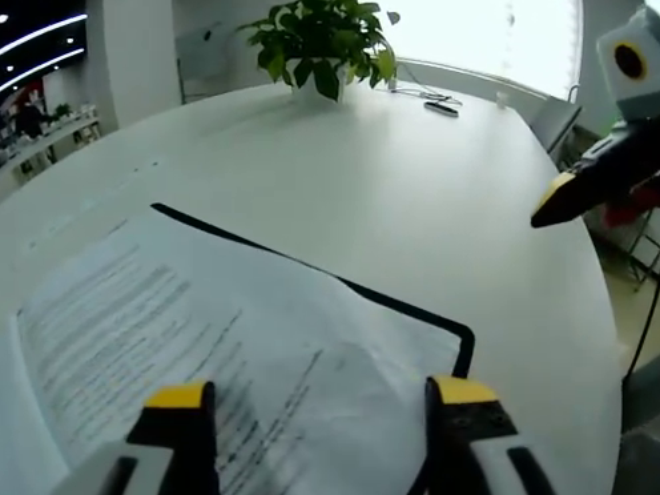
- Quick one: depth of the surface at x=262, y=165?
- 33.3 cm
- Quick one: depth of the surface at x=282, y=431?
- 9.9 cm
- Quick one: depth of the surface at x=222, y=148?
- 39.6 cm
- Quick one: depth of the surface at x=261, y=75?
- 233.4 cm
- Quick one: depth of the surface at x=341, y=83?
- 58.3 cm
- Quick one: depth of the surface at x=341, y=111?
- 60.0 cm
